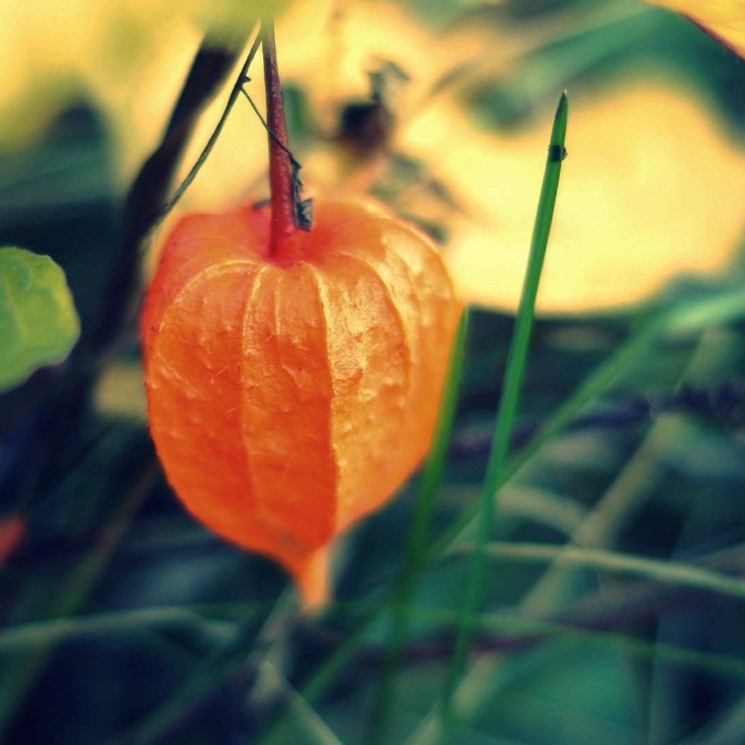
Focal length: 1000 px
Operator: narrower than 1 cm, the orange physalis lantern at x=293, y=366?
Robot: No
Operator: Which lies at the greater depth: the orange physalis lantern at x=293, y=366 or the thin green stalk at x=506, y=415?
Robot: The thin green stalk
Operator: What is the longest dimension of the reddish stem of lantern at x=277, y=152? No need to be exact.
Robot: 3 cm
